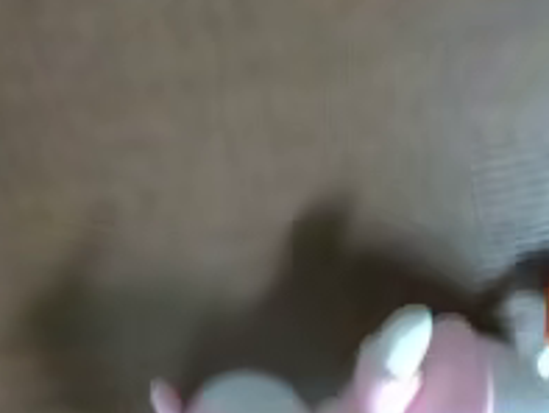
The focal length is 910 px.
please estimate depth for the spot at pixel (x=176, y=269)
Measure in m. 0.226 m
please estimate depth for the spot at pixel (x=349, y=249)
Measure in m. 0.223 m
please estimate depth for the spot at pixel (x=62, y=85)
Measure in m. 0.209 m
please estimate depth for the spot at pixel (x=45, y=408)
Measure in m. 0.243 m
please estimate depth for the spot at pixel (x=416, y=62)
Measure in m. 0.203 m
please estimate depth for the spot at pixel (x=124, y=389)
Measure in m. 0.240 m
